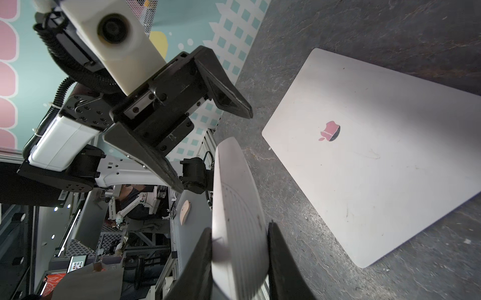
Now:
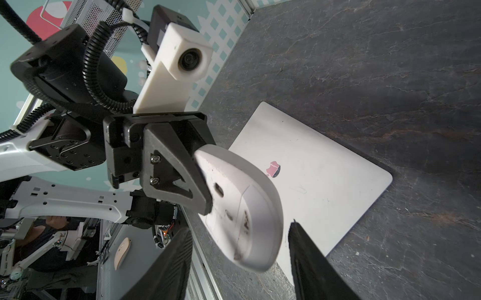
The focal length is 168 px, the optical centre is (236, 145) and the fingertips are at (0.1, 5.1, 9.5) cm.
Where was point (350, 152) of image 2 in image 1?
[464, 95]
